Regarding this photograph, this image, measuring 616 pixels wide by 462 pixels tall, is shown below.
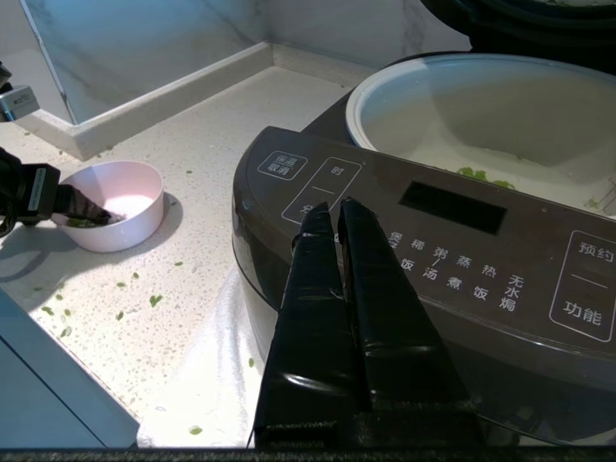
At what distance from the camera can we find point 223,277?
1.337ft

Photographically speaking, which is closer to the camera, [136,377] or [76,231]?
[136,377]

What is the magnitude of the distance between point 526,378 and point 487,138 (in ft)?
1.088

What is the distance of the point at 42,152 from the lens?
0.583 m

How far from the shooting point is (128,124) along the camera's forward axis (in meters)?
0.600

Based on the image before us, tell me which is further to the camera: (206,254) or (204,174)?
(204,174)

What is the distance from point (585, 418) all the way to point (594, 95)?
0.307 metres

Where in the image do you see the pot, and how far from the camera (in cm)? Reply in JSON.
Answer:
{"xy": [532, 129], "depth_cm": 38.7}

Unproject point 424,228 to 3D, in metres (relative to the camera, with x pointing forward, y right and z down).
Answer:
(0.168, 0.048, -0.001)

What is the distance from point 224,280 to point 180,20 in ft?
1.431

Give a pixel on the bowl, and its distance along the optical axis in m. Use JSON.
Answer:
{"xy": [118, 205], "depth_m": 0.489}

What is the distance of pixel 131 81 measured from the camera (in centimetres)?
59.3

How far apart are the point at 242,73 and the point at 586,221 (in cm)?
68.4

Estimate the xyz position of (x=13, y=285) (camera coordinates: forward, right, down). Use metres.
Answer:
(0.408, -0.292, 0.054)

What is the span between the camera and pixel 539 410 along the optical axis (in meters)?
0.136

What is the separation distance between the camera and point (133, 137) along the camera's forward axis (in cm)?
60.9

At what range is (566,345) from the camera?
0.422 feet

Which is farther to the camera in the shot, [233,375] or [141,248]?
[141,248]

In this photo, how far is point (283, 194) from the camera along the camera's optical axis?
0.193 metres
